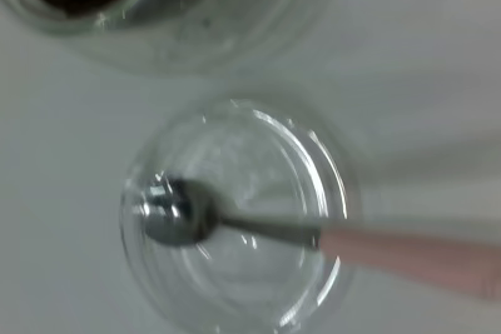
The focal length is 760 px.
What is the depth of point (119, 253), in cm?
31.1
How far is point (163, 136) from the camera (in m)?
0.298
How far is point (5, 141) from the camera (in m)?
0.350
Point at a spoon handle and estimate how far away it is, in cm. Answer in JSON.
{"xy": [485, 272], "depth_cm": 18.2}
